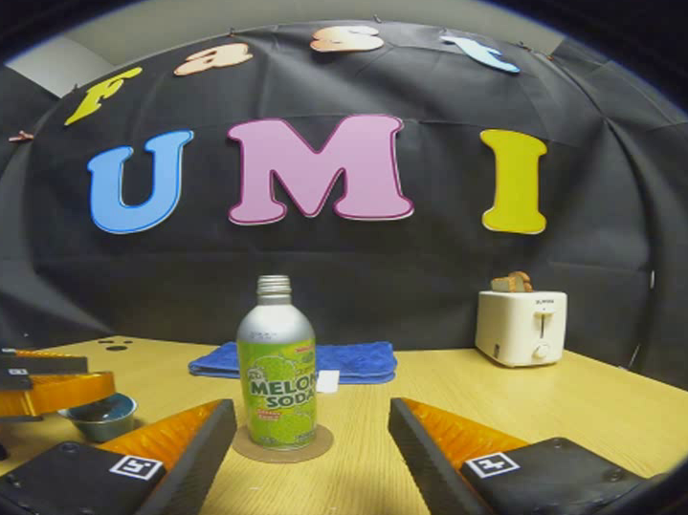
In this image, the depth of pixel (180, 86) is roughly 57.4 centimetres.
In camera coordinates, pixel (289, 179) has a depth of 59.9 centimetres.
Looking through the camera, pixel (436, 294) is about 60.9 centimetres away.
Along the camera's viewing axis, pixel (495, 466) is 6.6 centimetres out.
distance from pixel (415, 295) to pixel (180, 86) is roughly 80.9 centimetres
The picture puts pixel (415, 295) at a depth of 61.1 centimetres.
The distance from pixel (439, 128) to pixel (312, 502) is 71.4 centimetres.
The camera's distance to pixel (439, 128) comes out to 58.4 centimetres.
